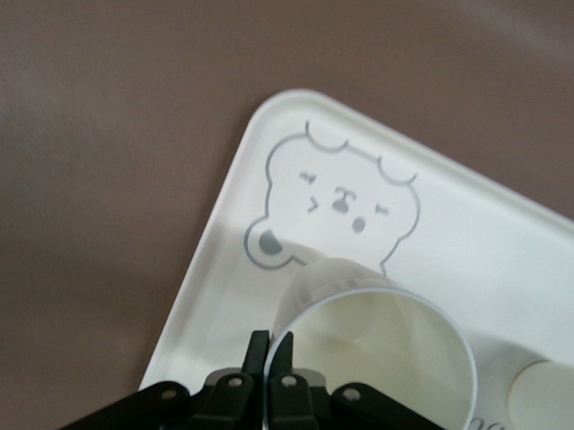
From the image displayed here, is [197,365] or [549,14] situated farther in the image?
[549,14]

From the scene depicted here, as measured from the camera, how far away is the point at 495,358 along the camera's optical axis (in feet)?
0.839

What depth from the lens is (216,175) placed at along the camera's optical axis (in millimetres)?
219

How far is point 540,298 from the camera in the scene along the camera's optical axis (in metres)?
0.259

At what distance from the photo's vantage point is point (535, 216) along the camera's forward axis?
0.254 meters

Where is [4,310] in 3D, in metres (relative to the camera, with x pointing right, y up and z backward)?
(-0.150, -0.050, -0.201)

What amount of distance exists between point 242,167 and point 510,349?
0.222m

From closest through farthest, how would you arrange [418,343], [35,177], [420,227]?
1. [418,343]
2. [35,177]
3. [420,227]

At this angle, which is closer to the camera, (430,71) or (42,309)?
(42,309)

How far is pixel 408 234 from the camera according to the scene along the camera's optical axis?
0.238 m

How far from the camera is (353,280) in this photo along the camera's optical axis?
0.507ft

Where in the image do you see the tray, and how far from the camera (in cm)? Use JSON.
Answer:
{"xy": [273, 142], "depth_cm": 21.9}

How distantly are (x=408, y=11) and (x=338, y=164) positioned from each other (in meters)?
0.107

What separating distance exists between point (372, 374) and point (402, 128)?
147 millimetres

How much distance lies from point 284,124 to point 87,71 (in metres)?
0.109

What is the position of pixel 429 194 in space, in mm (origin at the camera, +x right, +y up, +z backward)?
(90, 13, -239)

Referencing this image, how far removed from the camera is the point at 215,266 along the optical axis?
0.710ft

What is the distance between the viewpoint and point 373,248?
0.234 metres
